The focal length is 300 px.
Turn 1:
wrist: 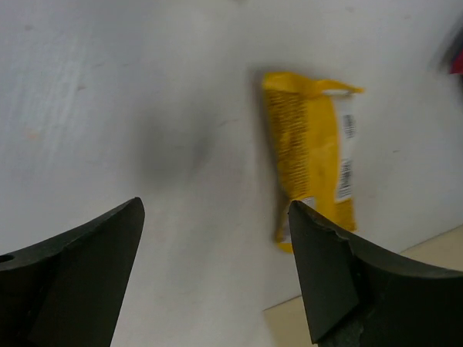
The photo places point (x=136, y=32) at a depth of 17 cm.
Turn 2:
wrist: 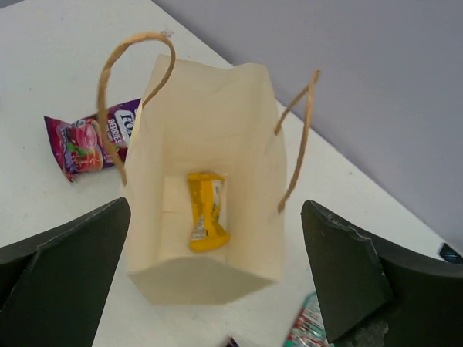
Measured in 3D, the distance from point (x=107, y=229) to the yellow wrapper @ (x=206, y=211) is 37 cm.
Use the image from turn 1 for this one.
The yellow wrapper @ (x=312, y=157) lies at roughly 19 cm from the camera.
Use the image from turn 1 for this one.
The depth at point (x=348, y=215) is 22 cm.
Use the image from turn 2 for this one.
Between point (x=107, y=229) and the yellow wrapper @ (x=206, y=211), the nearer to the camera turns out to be point (x=107, y=229).
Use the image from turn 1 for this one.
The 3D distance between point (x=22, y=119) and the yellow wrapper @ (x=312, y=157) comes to 17 cm.
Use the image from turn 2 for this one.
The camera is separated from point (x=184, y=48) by 68 cm.
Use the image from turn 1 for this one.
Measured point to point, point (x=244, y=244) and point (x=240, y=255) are 1 cm apart.
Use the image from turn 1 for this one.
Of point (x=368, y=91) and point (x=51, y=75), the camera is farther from point (x=368, y=91).
